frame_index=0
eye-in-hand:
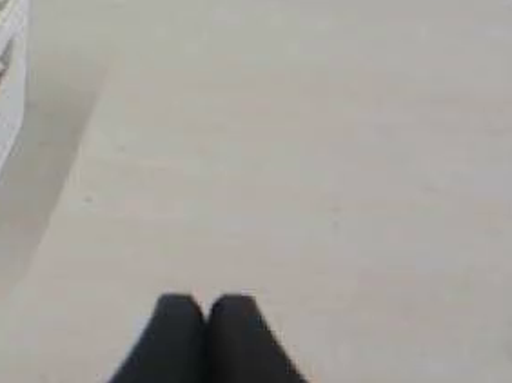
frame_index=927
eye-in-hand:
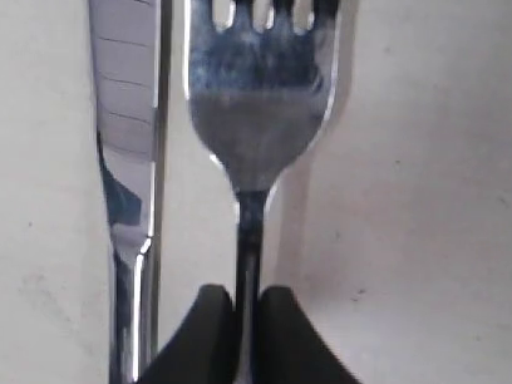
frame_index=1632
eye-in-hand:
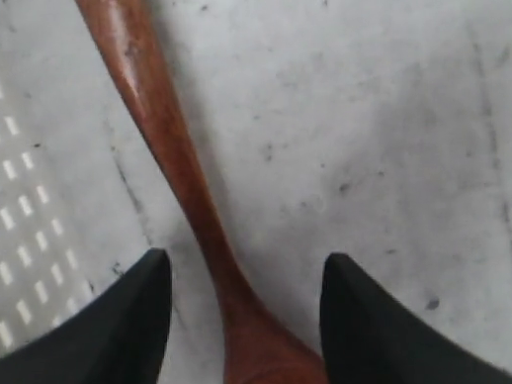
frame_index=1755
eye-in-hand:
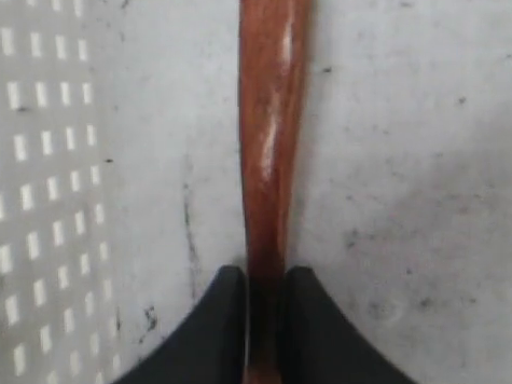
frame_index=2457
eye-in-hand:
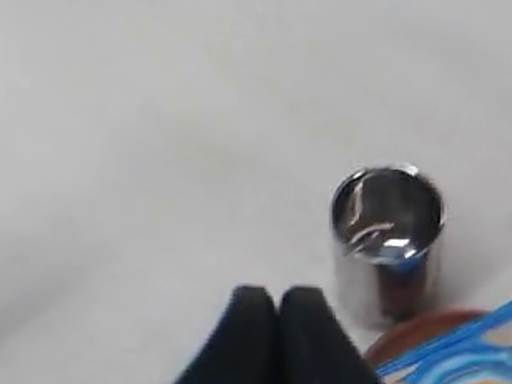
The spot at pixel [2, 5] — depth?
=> 74.6 centimeters
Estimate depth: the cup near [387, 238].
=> 49.8 centimeters
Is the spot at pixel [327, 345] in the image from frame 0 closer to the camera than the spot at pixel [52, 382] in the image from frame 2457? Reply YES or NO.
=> YES
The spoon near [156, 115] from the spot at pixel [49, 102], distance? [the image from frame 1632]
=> 3.4 centimeters
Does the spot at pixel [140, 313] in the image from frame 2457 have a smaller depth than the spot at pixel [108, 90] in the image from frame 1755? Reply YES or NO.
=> NO
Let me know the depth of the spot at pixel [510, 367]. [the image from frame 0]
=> 36.7 centimeters
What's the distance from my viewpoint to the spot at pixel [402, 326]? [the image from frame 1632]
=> 8.5 centimeters
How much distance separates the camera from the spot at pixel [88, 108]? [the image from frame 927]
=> 13.3 centimeters
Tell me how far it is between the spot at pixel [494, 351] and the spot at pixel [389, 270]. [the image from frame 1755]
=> 3.2 centimeters
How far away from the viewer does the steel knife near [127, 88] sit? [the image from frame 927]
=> 12.9 centimeters
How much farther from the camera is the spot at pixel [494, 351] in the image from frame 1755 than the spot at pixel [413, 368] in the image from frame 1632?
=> 5.8 centimeters
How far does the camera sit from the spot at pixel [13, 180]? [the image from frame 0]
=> 43.0 centimeters
